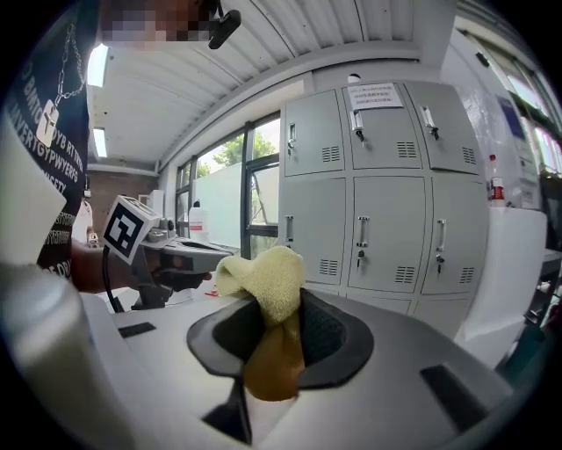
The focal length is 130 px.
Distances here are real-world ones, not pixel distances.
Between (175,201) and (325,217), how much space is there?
3.979 metres

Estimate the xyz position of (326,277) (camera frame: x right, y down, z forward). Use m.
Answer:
(0.181, 0.218, 0.507)

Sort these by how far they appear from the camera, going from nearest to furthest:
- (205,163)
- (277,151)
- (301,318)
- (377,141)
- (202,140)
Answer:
(301,318), (377,141), (277,151), (202,140), (205,163)

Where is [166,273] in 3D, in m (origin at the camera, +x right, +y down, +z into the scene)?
(-0.169, 0.073, 0.151)

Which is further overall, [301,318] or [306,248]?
[306,248]

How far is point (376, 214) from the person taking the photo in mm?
412

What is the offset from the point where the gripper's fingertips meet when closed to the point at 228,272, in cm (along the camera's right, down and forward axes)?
(-3.9, -1.1, 0.0)

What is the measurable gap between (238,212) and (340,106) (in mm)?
1696

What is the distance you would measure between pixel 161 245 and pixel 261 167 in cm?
167.1

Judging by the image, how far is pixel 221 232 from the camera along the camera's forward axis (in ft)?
6.849

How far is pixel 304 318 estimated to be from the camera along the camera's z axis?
8.5 cm

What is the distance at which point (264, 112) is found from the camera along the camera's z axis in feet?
4.806

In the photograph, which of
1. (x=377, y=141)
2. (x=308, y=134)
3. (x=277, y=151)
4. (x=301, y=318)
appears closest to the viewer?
(x=301, y=318)

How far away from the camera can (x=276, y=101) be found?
1.276m

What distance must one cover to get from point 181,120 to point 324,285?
121.82 inches

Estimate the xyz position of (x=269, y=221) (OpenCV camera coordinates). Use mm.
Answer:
(-173, -27, 1790)

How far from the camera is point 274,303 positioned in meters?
0.083

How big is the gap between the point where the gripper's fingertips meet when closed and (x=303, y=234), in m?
0.447

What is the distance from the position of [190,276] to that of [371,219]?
532 mm

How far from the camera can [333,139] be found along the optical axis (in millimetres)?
475

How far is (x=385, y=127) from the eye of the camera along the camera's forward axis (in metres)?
0.367

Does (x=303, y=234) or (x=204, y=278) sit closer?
(x=204, y=278)

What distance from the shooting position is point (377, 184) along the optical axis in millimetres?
405

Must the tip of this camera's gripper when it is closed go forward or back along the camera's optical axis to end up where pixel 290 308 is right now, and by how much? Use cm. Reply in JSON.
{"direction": "back", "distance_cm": 2.2}

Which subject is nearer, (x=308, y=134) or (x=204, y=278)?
(x=204, y=278)

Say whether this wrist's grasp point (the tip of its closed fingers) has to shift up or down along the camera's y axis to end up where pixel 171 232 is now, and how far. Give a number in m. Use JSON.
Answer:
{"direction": "up", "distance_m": 0.039}

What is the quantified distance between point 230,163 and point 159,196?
2369 millimetres
